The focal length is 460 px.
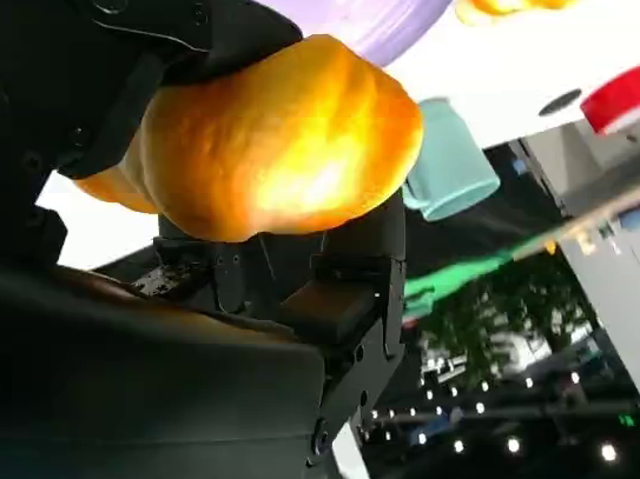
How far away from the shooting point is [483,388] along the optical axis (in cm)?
470.1

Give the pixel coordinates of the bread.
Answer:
(268, 142)

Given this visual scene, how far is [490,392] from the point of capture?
4.679 metres

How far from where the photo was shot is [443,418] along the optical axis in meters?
4.784

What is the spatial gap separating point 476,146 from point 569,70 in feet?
0.541

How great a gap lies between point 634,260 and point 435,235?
1783 millimetres

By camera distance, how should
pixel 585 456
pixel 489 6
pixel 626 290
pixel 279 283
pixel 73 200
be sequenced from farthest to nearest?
1. pixel 585 456
2. pixel 626 290
3. pixel 279 283
4. pixel 73 200
5. pixel 489 6

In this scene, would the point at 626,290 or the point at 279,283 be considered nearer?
the point at 279,283

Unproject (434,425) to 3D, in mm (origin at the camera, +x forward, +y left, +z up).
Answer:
(4801, -1197, -1952)

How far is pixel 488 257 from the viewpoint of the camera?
1008 mm

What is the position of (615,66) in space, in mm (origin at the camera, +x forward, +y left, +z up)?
(525, -347, 204)

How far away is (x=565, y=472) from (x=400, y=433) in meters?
1.592

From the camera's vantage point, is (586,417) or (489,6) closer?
(489,6)

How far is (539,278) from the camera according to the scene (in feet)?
13.325

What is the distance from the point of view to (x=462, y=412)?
15.576 feet

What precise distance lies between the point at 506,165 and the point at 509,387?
422.8cm

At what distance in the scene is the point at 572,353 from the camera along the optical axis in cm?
429.1

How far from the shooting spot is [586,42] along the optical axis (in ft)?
1.419
